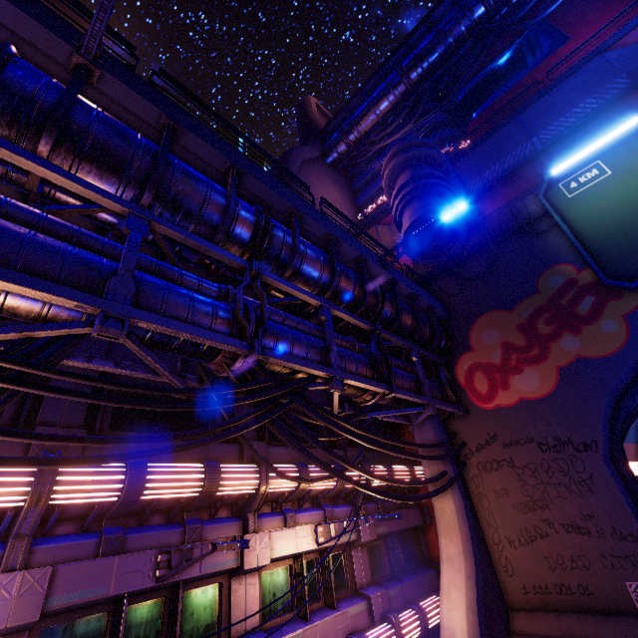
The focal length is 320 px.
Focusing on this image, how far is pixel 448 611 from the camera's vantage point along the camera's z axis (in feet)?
30.6

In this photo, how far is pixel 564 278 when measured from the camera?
41.0 feet

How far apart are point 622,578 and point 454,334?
920 centimetres

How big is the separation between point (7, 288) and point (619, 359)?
51.1 ft

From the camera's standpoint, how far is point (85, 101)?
5594mm

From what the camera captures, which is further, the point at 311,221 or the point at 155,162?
the point at 311,221

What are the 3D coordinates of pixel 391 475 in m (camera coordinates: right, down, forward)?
(3.07, 6.62, 13.53)

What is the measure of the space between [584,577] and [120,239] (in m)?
16.7

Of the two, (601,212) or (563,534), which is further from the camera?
(601,212)

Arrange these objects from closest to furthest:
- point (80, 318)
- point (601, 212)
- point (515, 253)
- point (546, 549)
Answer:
1. point (80, 318)
2. point (546, 549)
3. point (601, 212)
4. point (515, 253)

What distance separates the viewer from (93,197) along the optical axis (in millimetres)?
5457

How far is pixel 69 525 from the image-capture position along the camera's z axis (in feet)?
22.0

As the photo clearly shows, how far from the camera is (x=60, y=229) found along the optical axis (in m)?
5.70

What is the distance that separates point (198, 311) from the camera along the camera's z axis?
6145mm

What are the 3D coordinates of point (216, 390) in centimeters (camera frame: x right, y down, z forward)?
(-192, 134, 599)

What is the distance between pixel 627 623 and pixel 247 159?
53.1ft

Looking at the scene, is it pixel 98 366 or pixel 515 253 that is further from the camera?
pixel 515 253

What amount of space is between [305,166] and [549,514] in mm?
32198

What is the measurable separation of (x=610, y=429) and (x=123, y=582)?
16038 millimetres

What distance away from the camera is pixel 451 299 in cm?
1559

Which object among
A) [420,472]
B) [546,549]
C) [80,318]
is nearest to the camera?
[80,318]

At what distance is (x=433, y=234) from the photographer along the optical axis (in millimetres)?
13492

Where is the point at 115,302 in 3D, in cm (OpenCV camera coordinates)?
(-305, -25, 478)
